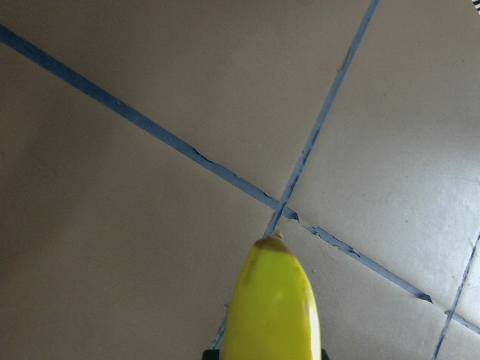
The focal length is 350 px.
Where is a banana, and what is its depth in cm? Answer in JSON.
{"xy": [272, 319], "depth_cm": 13.0}
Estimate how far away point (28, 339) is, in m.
0.260
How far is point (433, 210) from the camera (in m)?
0.501
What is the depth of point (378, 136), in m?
0.426
